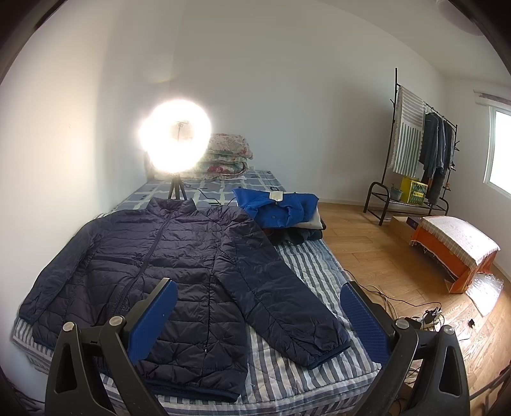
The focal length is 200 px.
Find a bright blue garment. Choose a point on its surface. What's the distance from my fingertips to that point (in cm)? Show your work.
Where the fingertips would meet: pixel (260, 275), depth ≈ 12.9 cm
Bright blue garment: pixel (295, 208), depth ≈ 72.7 cm
Ahead = object depth − fingertip depth = 72.7 − 12.9 = 59.8 cm
Right of the fingertips ≈ 13.4 cm
Down from the fingertips ≈ -8.2 cm
Distance = √(ahead² + right² + down²) = √(59.8² + 13.4² + (-8.2)²) = 61.8 cm
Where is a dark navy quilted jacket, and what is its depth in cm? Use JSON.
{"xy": [231, 277], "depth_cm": 48.0}
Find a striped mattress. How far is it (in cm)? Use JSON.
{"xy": [279, 387], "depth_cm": 25.8}
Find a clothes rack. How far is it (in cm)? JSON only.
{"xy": [384, 197], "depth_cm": 193.0}
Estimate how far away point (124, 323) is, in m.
0.065
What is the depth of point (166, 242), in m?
0.599
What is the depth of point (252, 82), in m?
1.606
